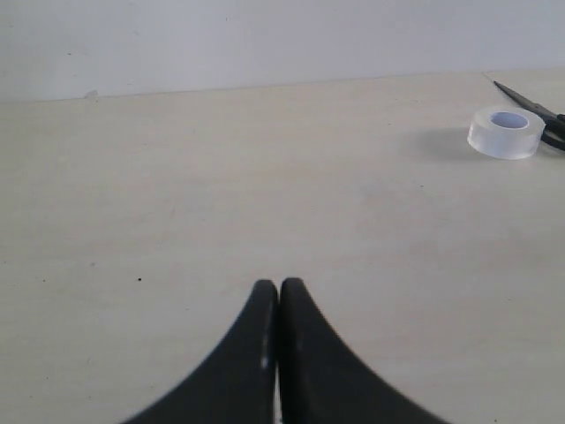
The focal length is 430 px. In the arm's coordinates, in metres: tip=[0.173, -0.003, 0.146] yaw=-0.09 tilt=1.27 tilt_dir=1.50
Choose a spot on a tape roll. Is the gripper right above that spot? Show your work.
Tape roll: at (506, 132)
Going straight down, the gripper lands: below the picture
Error right in the picture ≈ 0.238 m
Error up in the picture ≈ 0.336 m
Picture right, in the arm's axes = (cos(yaw), sin(yaw)) = (cos(-0.09), sin(-0.09)) = (0.996, -0.090)
Picture up, in the arm's axes = (-sin(yaw), cos(yaw)) = (0.090, 0.996)
Move = error right * picture right + error up * picture up = 0.238 * (0.996, -0.090) + 0.336 * (0.090, 0.996) = (0.267, 0.313) m
Goal = tip + move = (0.173, -0.003) + (0.267, 0.313) = (0.440, 0.310) m
Length of the move = sqrt(0.267^2 + 0.313^2) = 0.411 m
Lined up (within 0.02 m)? 0.411 >= 0.02, so no
